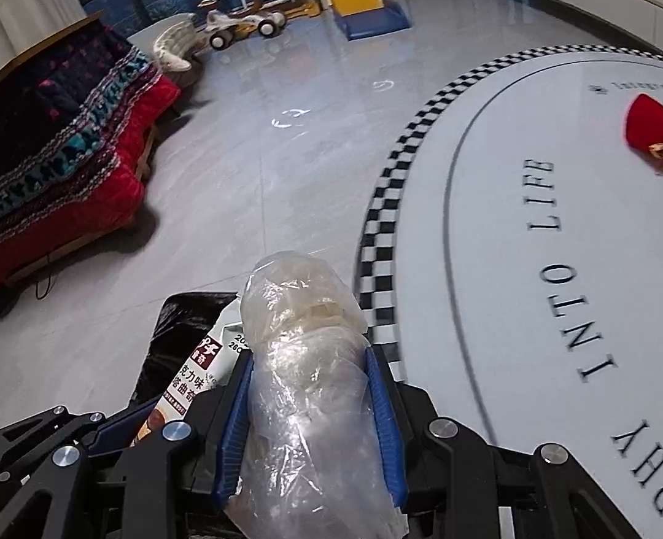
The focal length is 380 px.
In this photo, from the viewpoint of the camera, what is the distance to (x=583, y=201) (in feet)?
0.760

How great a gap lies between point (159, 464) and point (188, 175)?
1304 millimetres

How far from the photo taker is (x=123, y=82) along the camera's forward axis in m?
1.171

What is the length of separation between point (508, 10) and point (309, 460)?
2.563 metres

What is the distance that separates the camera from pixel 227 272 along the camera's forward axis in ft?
2.873

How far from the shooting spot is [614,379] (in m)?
0.155

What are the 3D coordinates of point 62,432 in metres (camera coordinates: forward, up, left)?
(0.140, -0.083, 0.133)

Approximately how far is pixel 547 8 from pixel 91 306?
9.446ft

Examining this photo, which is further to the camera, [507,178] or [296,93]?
[296,93]

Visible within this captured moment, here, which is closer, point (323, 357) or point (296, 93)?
point (323, 357)

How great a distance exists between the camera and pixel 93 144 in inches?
32.50

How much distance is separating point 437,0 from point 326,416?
9.287 ft

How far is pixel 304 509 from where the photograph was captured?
0.280 feet

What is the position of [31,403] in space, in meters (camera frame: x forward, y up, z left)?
(0.755, -0.380, 0.832)

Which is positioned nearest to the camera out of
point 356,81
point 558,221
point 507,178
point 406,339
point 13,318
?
point 406,339

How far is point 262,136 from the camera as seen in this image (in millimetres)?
1256

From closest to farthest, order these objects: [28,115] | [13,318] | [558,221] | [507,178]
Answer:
[558,221] < [507,178] < [28,115] < [13,318]

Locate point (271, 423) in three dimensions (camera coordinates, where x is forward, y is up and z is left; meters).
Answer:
(0.096, -0.042, 0.016)

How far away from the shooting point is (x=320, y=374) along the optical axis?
4.00 inches

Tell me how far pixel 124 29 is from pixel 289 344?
3.943 m

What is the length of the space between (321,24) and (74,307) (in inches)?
86.99

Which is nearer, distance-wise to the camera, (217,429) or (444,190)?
(217,429)

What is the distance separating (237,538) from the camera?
12.56 inches
